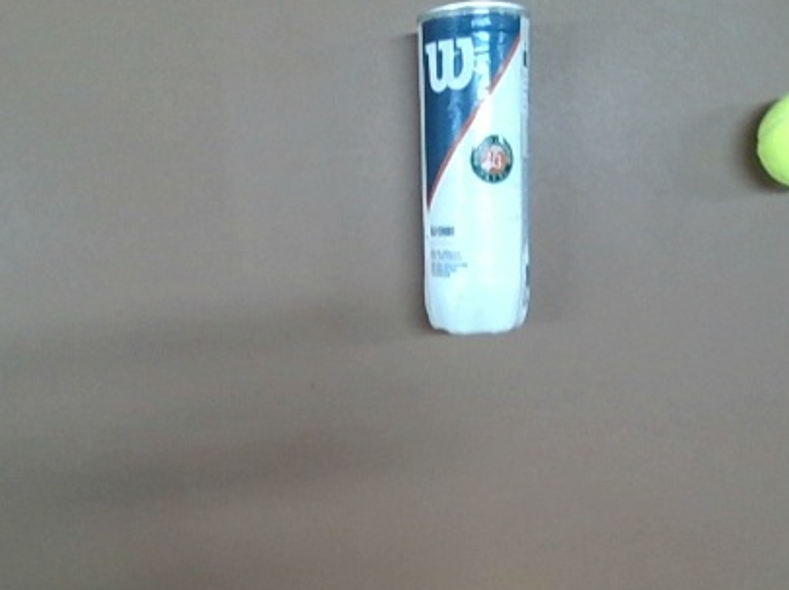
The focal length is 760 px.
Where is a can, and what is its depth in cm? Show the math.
Pixel: (472, 41)
Edges: (473, 2), (473, 333)
Size in the image = 333 − 2 = 331 px
Actual size ≈ 20.9 cm
Depth = focal length × actual size ÷ size in the image = 760 × 20.9 ÷ 331 = 48.0 cm
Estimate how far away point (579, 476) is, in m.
0.618
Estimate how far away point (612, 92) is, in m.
0.544
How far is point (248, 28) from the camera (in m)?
0.533
